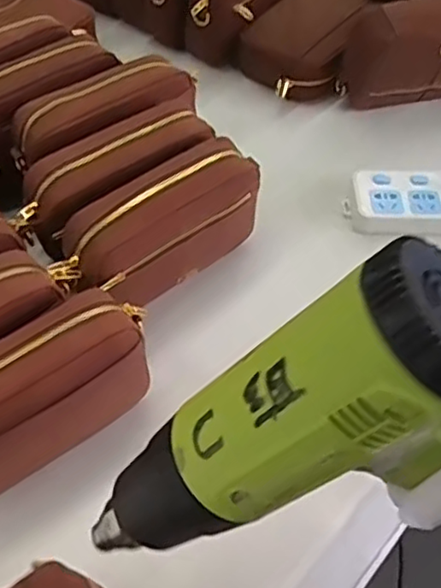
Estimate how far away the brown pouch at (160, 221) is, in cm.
60.2
